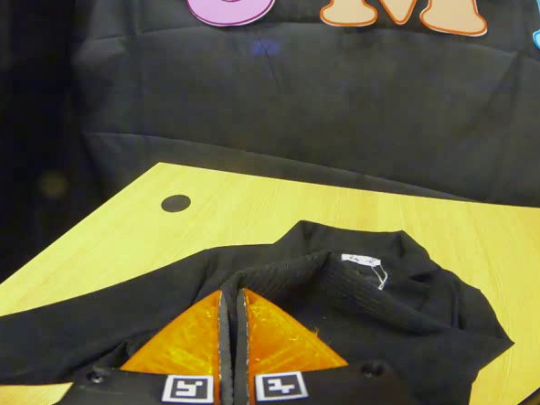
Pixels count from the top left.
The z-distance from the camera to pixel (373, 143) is 0.662 m.
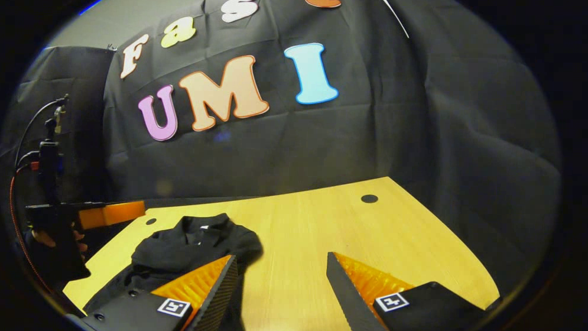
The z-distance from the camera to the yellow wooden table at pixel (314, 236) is 0.445 m.
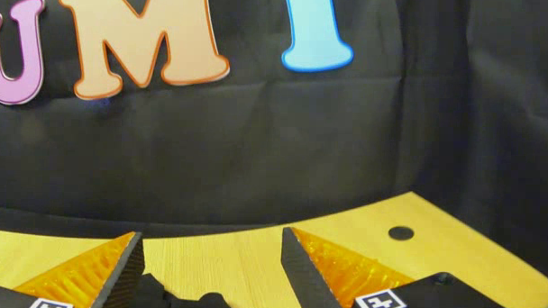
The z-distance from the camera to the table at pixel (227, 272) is 0.468 m.
